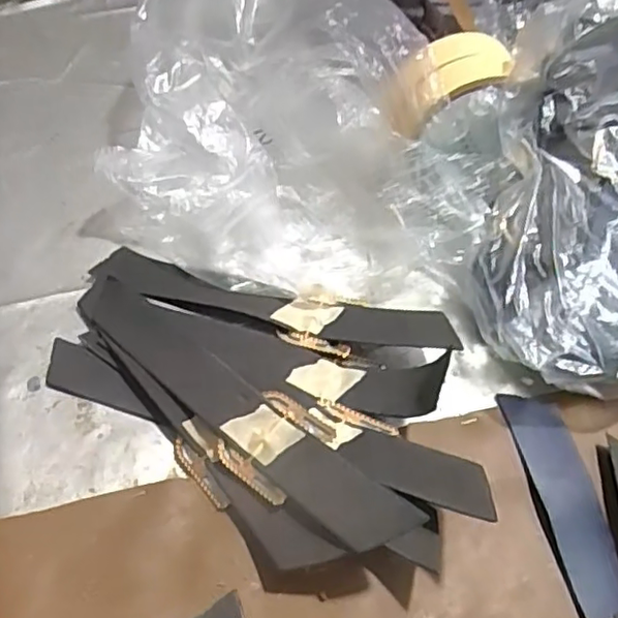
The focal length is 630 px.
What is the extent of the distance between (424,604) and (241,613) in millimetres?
87

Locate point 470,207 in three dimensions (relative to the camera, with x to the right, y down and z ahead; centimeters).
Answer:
(9.6, -6.0, 40.3)

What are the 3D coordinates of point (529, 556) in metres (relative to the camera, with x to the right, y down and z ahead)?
(0.108, 0.123, 0.316)

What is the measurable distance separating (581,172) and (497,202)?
0.156 ft

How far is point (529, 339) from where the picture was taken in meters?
0.352

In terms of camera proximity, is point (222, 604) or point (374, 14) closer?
point (222, 604)

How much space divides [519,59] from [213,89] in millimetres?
192

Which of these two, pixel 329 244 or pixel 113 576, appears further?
pixel 329 244

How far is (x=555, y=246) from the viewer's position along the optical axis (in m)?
0.374

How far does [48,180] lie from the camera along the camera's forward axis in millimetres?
468

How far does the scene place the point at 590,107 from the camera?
15.83 inches

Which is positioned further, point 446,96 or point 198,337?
point 446,96

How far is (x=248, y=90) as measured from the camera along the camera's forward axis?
0.503 metres

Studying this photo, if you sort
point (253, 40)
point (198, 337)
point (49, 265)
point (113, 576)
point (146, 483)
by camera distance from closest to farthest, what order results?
point (113, 576)
point (146, 483)
point (198, 337)
point (49, 265)
point (253, 40)

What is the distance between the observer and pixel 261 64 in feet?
1.543

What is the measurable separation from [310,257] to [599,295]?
16.9cm

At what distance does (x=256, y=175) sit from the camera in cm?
41.4

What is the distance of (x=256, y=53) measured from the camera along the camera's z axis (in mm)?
472

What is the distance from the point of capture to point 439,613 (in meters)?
0.295

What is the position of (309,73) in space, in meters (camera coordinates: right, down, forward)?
(-0.001, -0.156, 0.441)

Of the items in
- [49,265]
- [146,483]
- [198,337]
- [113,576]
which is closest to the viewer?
[113,576]

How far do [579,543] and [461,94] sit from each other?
0.883 feet

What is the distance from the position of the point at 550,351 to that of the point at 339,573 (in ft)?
0.513
